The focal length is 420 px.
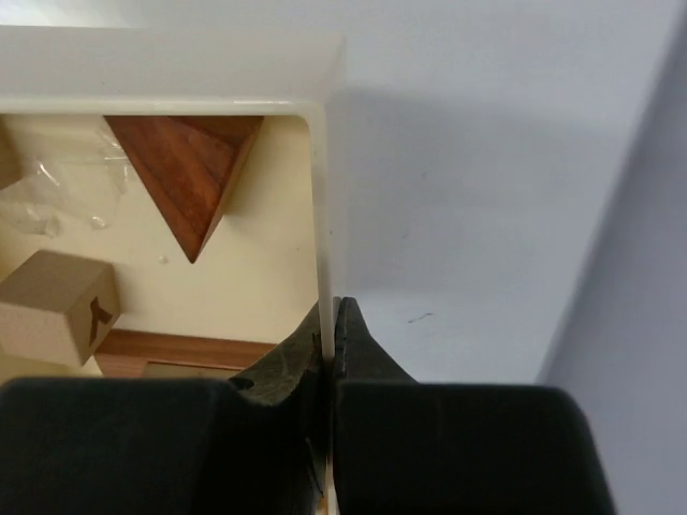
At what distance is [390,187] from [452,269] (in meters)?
0.08

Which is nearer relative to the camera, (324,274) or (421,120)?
(324,274)

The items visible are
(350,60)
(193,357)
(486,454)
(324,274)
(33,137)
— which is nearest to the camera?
(486,454)

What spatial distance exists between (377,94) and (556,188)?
147 mm

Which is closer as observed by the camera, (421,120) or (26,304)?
(26,304)

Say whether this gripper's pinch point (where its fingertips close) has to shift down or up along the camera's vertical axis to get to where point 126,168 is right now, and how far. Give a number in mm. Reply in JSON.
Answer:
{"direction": "up", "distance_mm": 50}

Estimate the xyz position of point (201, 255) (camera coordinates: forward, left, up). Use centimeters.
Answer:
(16.9, 6.1, 0.0)

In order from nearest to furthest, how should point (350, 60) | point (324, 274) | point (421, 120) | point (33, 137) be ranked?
point (324, 274)
point (33, 137)
point (350, 60)
point (421, 120)

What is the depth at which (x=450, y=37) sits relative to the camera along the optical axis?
0.800ft

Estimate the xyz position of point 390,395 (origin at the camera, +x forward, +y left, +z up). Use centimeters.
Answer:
(3.3, -0.3, -1.1)

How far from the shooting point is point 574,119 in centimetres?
28.1

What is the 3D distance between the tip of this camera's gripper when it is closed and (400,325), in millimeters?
163

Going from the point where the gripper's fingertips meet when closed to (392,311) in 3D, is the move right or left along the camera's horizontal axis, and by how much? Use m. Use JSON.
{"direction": "right", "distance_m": 0.034}

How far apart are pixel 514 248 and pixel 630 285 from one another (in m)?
0.10

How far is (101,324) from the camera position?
17.0cm

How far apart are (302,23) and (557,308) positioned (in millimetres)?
276

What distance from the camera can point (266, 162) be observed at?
0.495 ft

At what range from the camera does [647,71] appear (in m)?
0.28

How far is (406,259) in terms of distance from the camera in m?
0.29

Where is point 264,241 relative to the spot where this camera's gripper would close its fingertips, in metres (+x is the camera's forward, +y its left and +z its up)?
(0.017, 0.029, 0.024)

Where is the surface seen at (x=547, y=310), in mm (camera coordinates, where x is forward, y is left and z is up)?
(332, -155, -44)

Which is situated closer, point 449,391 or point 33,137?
point 449,391

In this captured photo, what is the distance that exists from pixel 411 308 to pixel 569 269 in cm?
13.0

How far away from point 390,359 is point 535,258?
0.26 m

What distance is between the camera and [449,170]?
27.2 cm

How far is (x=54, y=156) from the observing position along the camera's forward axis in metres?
0.15

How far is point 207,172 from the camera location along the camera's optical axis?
126 mm
